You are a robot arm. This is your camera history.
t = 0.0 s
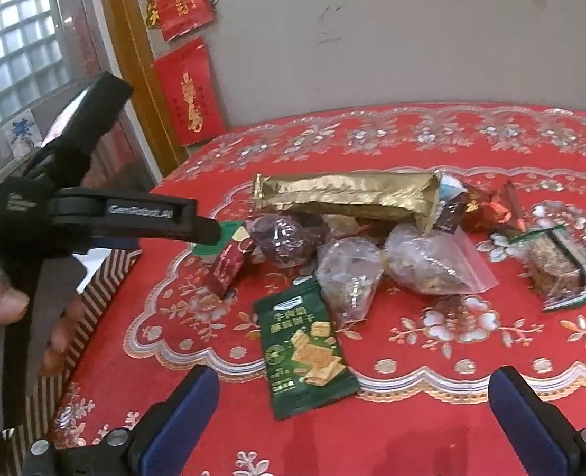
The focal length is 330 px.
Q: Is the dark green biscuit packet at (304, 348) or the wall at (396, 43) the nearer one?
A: The dark green biscuit packet
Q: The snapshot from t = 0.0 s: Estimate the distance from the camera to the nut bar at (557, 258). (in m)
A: 0.167 m
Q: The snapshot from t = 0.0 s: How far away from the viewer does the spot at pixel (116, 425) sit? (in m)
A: 0.192 m
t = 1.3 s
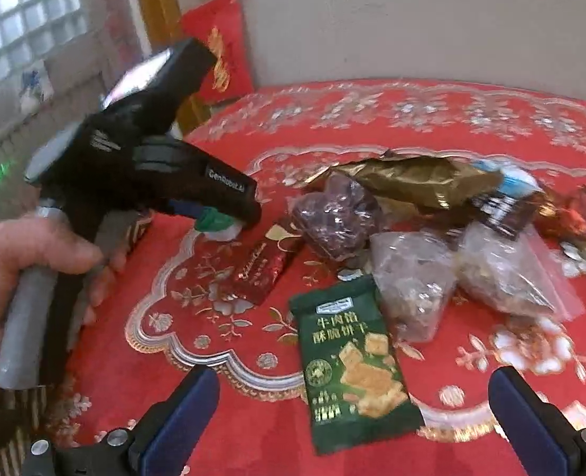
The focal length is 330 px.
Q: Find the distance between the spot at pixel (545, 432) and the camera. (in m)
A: 0.052 m
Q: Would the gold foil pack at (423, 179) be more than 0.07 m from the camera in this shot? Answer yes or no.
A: Yes
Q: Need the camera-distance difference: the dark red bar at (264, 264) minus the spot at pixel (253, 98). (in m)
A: -0.417 m
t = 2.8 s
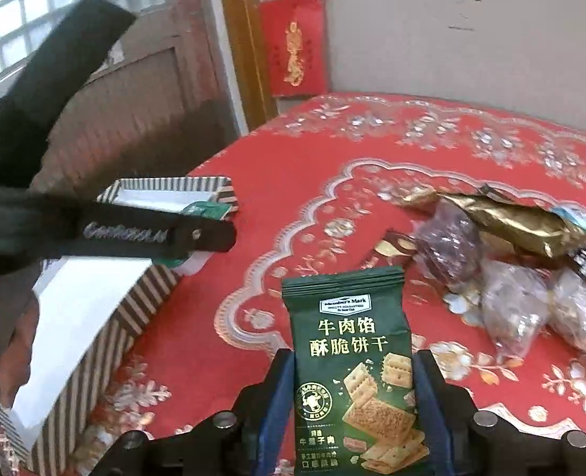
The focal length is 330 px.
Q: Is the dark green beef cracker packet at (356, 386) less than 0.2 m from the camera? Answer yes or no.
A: Yes
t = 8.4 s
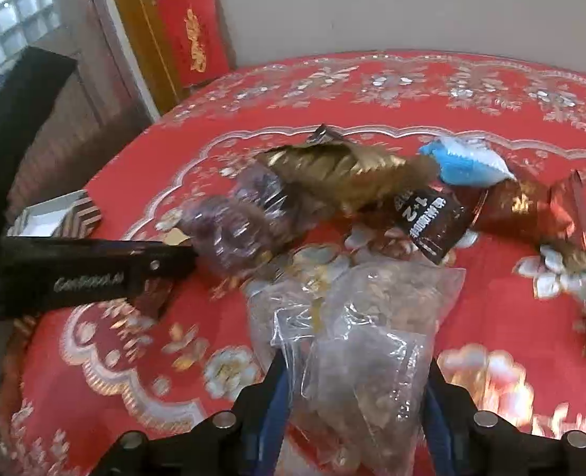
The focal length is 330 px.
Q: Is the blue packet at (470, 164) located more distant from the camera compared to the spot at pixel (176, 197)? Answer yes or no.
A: No
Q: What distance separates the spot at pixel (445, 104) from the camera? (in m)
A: 0.289 m
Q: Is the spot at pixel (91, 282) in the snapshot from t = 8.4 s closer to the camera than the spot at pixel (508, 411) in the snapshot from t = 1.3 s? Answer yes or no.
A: No
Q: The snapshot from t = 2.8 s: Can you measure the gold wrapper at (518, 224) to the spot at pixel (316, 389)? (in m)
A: 0.179 m
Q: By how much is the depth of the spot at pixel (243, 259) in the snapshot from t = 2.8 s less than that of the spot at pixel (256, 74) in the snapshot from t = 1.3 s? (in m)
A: 0.388 m
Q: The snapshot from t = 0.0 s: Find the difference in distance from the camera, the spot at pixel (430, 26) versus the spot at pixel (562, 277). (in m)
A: 0.331 m
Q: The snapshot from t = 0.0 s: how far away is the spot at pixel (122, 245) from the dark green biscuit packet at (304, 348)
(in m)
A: 0.195 m
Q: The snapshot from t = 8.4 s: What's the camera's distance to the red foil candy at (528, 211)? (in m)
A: 0.135 m
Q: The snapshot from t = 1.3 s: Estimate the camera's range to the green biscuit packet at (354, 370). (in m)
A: 0.149 m
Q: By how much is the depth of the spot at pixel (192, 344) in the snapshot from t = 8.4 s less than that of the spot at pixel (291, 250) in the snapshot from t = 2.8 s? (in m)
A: 0.117 m
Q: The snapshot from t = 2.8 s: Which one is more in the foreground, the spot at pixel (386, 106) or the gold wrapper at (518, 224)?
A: The gold wrapper at (518, 224)
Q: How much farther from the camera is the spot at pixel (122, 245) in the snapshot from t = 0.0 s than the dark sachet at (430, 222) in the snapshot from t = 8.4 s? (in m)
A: 0.150 m
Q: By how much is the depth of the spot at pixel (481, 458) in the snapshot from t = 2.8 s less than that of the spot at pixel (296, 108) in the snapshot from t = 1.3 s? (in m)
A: 0.456 m
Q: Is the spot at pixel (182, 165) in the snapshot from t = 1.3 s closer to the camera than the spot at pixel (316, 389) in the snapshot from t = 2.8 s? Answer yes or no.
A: No
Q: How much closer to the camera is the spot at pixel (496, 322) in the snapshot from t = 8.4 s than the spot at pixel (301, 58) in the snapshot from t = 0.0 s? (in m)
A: 0.494 m
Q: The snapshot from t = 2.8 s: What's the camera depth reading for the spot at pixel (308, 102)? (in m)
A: 0.638 m
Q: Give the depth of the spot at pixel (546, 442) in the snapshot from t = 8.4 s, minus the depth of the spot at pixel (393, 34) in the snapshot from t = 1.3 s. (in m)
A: -0.455 m
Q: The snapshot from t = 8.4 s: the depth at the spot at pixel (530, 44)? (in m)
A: 0.352 m
